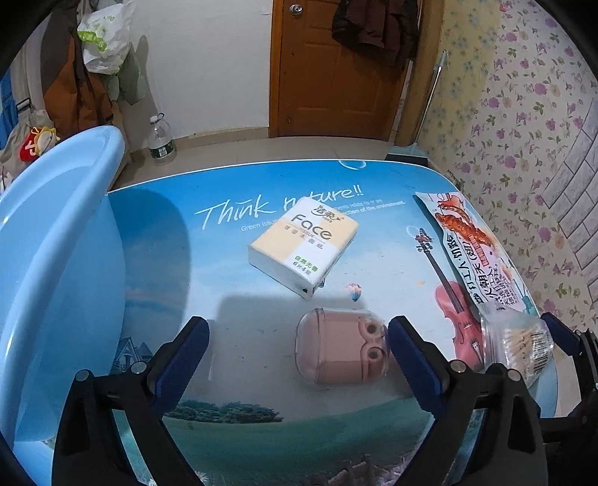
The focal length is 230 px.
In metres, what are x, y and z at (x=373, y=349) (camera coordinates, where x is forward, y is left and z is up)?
(0.099, -0.036, -0.046)

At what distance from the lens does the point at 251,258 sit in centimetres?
14.5

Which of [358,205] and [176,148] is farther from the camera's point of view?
[176,148]

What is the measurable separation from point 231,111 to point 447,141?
1324 mm

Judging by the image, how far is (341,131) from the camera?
142.6 centimetres

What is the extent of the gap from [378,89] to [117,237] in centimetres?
163.6

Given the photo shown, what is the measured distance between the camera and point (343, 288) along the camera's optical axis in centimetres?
14.5

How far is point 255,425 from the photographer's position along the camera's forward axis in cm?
9.1

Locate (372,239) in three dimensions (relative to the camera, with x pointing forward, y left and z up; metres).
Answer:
(0.175, -0.058, 0.011)

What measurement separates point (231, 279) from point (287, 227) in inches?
1.94

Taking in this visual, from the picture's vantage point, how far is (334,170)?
23.3 cm

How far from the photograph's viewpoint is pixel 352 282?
0.149 metres

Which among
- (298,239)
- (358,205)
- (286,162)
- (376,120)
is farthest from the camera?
(376,120)

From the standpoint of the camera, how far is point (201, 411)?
0.301ft

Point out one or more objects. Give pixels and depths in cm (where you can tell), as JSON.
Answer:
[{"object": "tissue pack", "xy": [303, 242], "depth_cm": 13.8}, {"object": "table", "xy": [261, 429], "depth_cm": 9.0}, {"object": "clear shell", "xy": [340, 347]}, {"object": "water bottle", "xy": [161, 141]}, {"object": "light-blue basin", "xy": [56, 262]}]

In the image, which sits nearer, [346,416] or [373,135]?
[346,416]

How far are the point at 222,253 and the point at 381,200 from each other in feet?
0.498

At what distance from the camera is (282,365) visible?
11.3 centimetres
